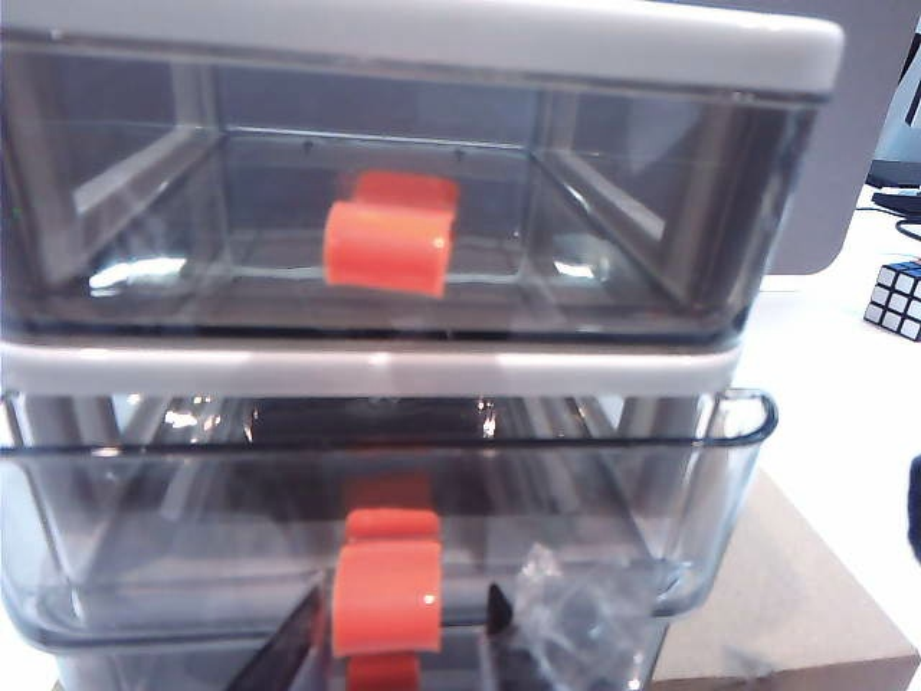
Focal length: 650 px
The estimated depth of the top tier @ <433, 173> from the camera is 3.7 inches.
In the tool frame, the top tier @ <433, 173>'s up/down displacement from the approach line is 2.2 inches up.
